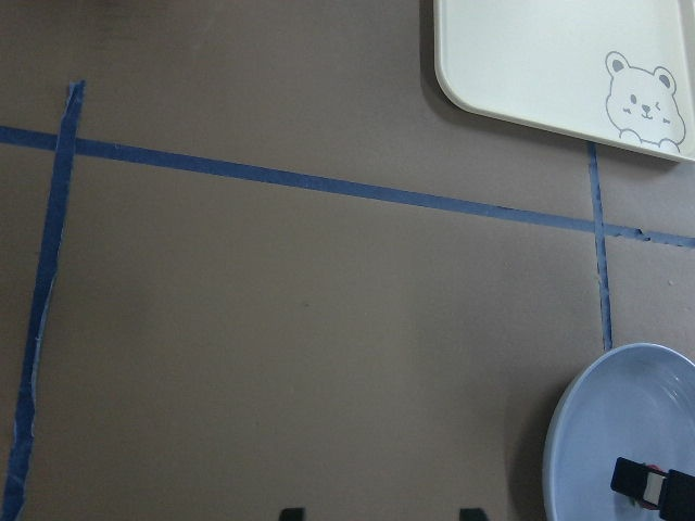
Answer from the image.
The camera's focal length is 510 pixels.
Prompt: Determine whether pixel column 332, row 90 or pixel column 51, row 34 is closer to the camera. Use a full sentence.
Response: Out of pixel column 332, row 90 and pixel column 51, row 34, closest to the camera is pixel column 51, row 34.

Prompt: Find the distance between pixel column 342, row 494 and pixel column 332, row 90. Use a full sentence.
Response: Pixel column 342, row 494 and pixel column 332, row 90 sit about 26.5 centimetres from each other.

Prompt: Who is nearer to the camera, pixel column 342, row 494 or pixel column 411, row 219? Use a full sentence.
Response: Of pixel column 342, row 494 and pixel column 411, row 219, the shallower in depth is pixel column 342, row 494.

